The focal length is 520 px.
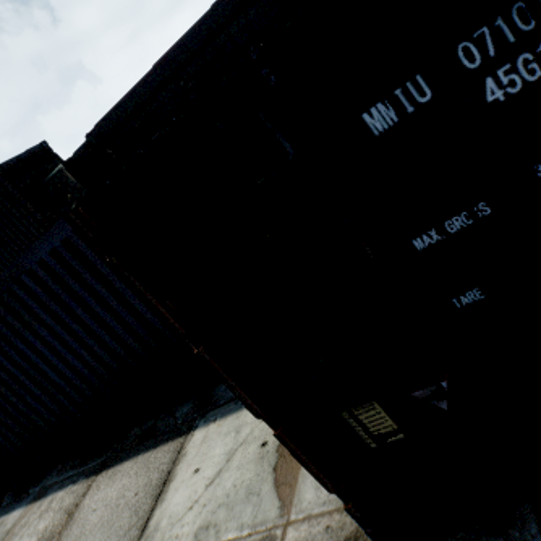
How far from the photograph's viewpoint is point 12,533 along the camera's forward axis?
8.07m

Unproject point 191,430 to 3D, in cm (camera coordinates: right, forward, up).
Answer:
(-100, 664, -201)

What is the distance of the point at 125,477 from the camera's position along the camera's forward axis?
689 cm

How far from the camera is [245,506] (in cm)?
470

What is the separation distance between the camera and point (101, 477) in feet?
24.4

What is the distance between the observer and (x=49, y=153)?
18.0m

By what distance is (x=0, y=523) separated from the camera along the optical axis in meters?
8.78

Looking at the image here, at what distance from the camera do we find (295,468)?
4.63 m

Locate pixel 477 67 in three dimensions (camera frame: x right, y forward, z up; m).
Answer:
(0.76, 1.89, 0.75)

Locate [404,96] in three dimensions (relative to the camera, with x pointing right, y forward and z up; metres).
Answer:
(0.52, 2.00, 0.68)

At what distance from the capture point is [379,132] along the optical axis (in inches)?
82.6

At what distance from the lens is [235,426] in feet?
19.5
